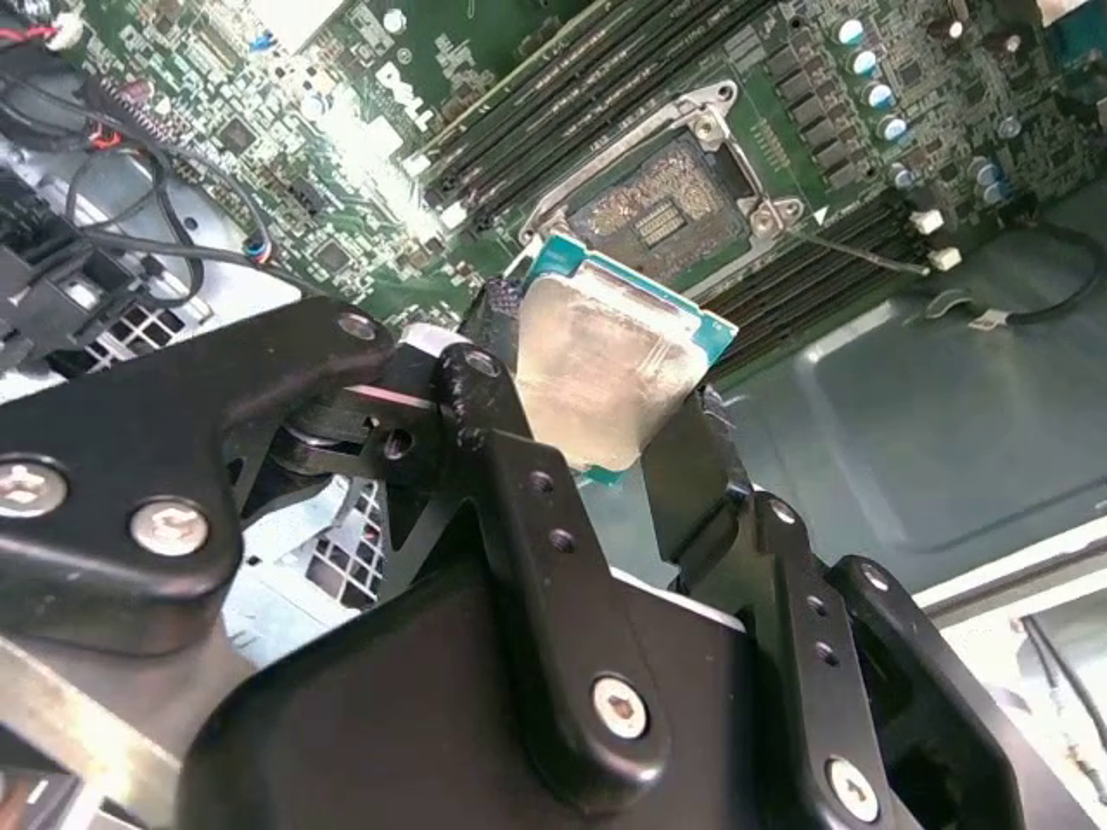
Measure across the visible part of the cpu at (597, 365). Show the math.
True size: about 4.0 cm
Edges: (518, 322), (676, 408)
Size in pixels = sqrt((676 - 518)^2 + (408 - 322)^2) = 180 px
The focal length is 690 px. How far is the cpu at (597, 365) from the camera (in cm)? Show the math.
Depth = focal length * true size / size in pixels = 690 * 4.0 / 180 = 15.3 cm
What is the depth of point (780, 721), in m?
0.073
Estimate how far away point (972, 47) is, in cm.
24.7
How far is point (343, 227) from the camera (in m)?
0.291
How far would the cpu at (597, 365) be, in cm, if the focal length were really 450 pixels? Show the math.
Depth = focal length * true size / size in pixels = 450 * 4.0 / 180 = 10.0 cm
